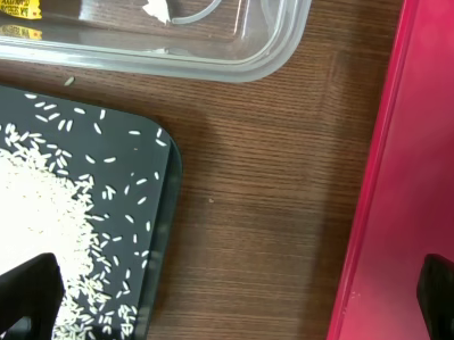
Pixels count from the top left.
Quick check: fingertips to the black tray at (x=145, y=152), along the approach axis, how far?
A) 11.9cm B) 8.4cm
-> A
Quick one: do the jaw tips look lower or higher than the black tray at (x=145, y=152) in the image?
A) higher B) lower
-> B
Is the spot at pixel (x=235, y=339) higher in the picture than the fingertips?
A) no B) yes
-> A
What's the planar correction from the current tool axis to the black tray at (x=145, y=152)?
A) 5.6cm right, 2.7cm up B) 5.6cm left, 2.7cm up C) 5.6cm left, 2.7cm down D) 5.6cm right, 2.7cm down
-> C
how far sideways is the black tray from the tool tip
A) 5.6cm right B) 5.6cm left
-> B
